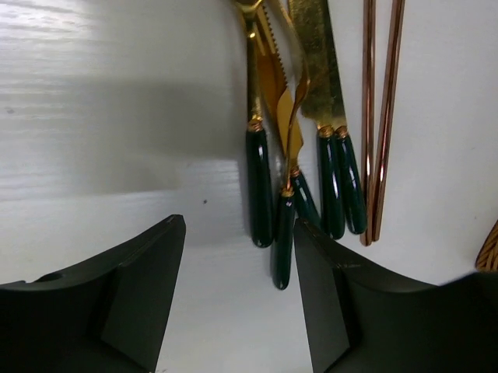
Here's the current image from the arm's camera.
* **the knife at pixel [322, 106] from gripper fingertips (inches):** 3.1
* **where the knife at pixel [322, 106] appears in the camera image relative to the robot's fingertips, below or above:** above
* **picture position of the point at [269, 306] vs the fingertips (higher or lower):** lower
